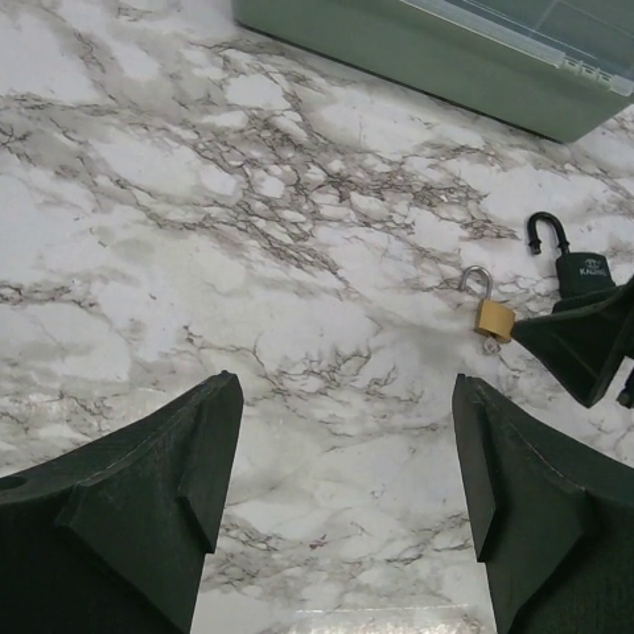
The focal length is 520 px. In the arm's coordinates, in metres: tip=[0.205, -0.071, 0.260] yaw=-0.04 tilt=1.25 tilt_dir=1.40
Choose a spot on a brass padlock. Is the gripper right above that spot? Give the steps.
Brass padlock: at (495, 318)
Where the gripper would land: (236, 463)
Error right in the image: about 0.223 m
Error up in the image: about 0.135 m
Image right, in the arm's axes = (cos(yaw), sin(yaw)) = (cos(-0.04), sin(-0.04)) = (0.999, -0.040)
Image up, in the arm's axes = (-sin(yaw), cos(yaw)) = (0.040, 0.999)
Move = error right * image right + error up * image up = 0.223 * (0.999, -0.040) + 0.135 * (0.040, 0.999) = (0.228, 0.126) m
Target = tip + move = (0.205, -0.071) + (0.228, 0.126) = (0.433, 0.055) m
Distance to move = sqrt(0.228^2 + 0.126^2) = 0.260 m
Lined up (within 0.02 m)? 0.260 >= 0.02, so no
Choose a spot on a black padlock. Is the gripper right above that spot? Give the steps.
Black padlock: at (587, 275)
Where the gripper would land: (236, 463)
Error right in the image: about 0.326 m
Error up in the image: about 0.189 m
Image right, in the arm's axes = (cos(yaw), sin(yaw)) = (cos(-0.04), sin(-0.04)) = (0.999, -0.040)
Image up, in the arm's axes = (-sin(yaw), cos(yaw)) = (0.040, 0.999)
Move = error right * image right + error up * image up = 0.326 * (0.999, -0.040) + 0.189 * (0.040, 0.999) = (0.333, 0.176) m
Target = tip + move = (0.205, -0.071) + (0.333, 0.176) = (0.538, 0.105) m
Distance to move = sqrt(0.333^2 + 0.176^2) = 0.377 m
Lined up (within 0.02 m)? 0.377 >= 0.02, so no
